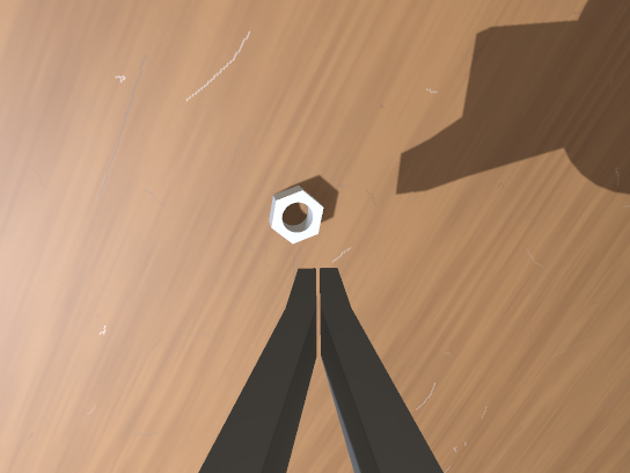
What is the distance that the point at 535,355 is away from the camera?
191 millimetres

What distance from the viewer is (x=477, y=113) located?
0.490ft

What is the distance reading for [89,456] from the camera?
161mm

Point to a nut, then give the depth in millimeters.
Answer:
[302,227], 144 millimeters

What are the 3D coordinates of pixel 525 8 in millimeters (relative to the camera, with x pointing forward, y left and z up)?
(141, -70, 76)

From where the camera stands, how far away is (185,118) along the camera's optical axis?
0.13 m

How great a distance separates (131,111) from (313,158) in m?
0.06

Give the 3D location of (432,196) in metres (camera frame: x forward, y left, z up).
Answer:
(0.156, -0.044, 0.015)

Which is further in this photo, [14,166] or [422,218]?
[422,218]

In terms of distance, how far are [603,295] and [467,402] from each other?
7.8cm

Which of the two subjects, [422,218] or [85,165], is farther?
[422,218]

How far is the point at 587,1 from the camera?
0.14 metres

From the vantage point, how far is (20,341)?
14.2 cm

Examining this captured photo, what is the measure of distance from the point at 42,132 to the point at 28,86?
0.01 m

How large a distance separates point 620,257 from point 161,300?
19.2 centimetres

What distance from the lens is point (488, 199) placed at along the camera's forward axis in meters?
0.16

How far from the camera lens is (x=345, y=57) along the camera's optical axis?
0.441ft
